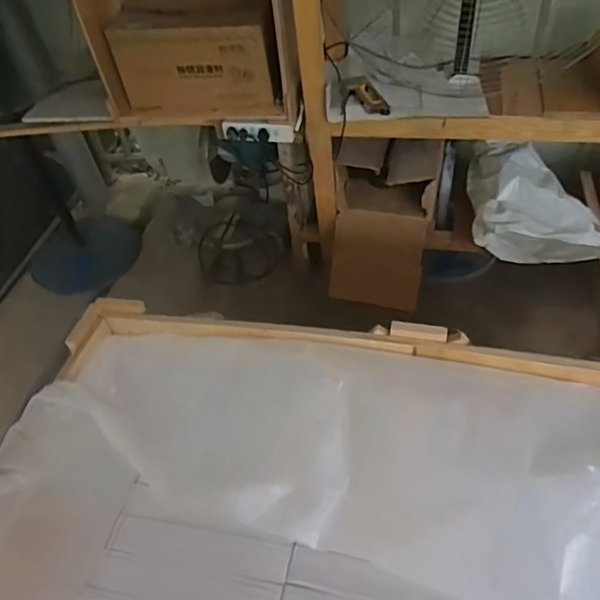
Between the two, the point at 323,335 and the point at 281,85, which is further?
the point at 281,85

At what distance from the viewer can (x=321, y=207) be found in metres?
1.681

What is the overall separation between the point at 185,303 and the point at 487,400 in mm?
1403

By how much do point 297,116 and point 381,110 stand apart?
228mm

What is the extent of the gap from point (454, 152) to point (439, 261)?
35.1 cm

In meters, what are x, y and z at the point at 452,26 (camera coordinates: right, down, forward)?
(0.413, -0.744, 1.424)

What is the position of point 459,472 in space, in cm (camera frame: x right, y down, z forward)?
(23.3, 25.2, 78.4)

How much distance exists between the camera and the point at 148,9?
4.690ft

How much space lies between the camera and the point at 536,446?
0.762 m

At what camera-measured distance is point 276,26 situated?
128.8 centimetres

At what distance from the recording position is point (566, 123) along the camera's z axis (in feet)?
4.410

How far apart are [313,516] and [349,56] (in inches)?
52.88

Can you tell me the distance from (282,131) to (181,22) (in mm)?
416

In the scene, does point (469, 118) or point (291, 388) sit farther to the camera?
point (469, 118)

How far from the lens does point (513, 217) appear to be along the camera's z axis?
1488 millimetres

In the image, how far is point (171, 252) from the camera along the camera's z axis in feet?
6.901

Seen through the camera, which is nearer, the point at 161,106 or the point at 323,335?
the point at 323,335

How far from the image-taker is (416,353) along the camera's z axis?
76.8cm

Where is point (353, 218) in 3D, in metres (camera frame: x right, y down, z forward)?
(0.167, -0.254, 1.645)

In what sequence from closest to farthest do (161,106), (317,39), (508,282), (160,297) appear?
(317,39)
(161,106)
(508,282)
(160,297)

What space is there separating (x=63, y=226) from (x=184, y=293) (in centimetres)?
62.0

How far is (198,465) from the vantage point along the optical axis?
0.823m

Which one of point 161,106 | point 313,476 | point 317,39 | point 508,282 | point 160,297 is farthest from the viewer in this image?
point 160,297
